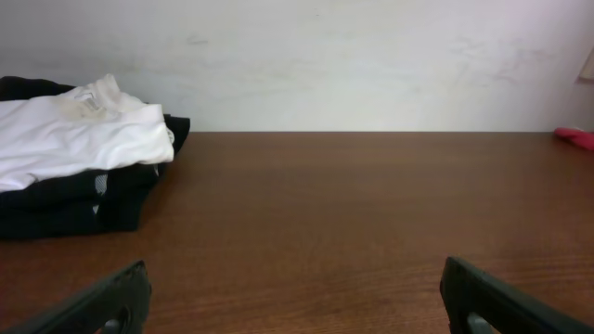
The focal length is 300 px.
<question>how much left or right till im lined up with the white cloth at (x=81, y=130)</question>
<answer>Best guess: 26.4 centimeters to the left.</answer>
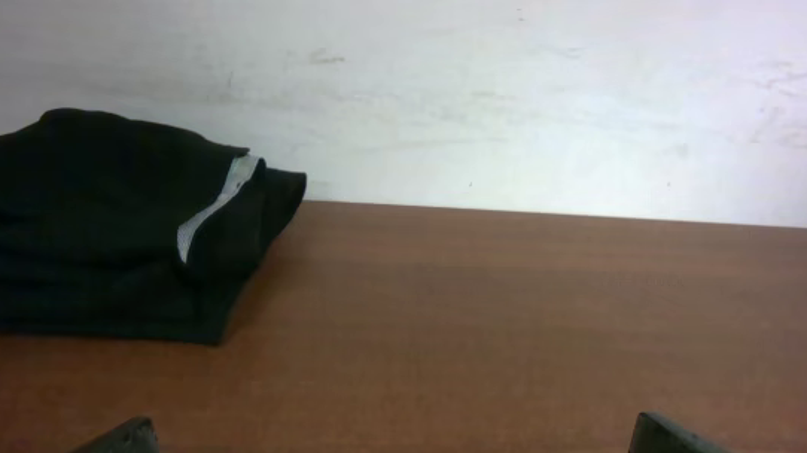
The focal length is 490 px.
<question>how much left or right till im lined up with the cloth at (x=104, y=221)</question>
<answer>Best guess: 21.2 centimeters to the left.</answer>
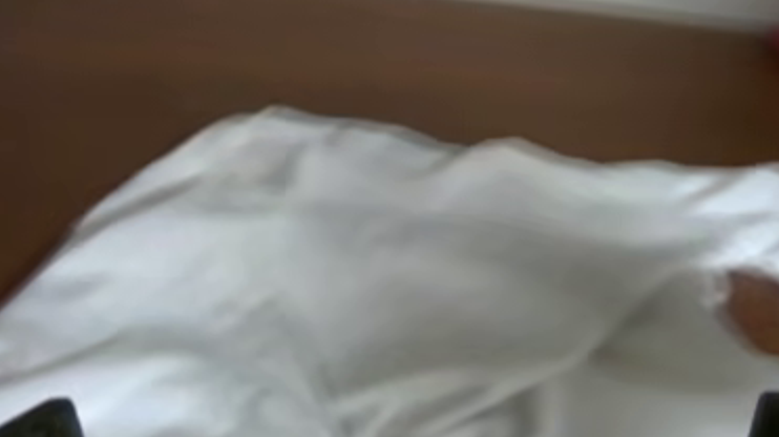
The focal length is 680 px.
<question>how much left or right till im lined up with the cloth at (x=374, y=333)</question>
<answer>Best guess: 2.5 centimeters to the left.</answer>
